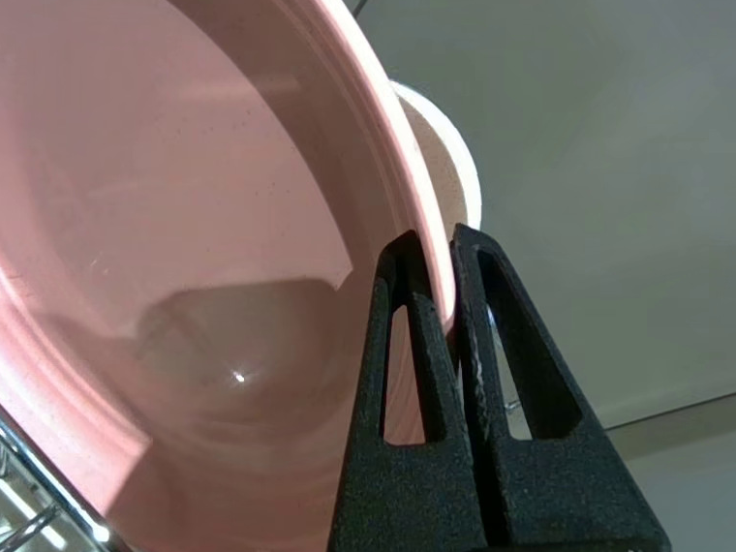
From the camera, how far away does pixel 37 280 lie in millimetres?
207

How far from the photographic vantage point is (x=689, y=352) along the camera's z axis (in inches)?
15.06

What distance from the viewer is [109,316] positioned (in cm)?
20.5

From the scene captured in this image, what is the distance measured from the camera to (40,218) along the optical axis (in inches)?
7.93

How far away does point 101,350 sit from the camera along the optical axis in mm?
207

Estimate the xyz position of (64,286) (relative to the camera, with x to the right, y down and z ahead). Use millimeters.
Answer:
(-97, 3, 206)

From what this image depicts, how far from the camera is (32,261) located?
0.205 meters

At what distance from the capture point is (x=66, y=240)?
202 millimetres

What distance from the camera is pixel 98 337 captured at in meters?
0.207
